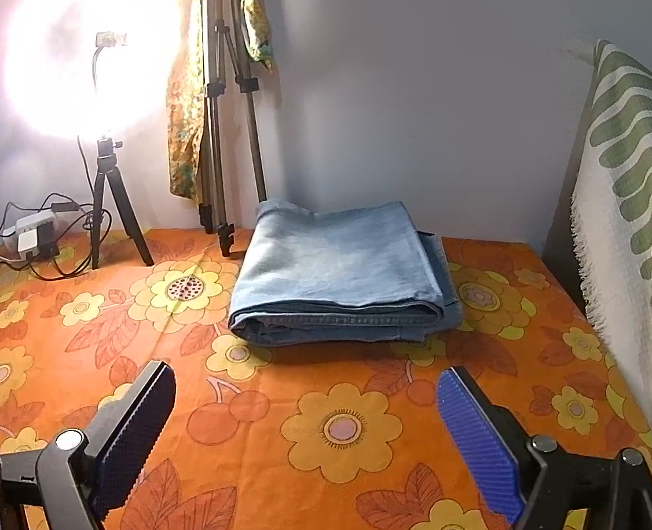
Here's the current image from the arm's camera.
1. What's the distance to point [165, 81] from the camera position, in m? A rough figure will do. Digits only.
0.44
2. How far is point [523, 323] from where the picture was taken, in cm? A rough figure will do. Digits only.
42
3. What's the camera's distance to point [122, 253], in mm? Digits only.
533
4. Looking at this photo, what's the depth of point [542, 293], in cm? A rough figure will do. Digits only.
48
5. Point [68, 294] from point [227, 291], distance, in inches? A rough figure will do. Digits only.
10
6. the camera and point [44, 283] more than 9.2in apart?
Yep
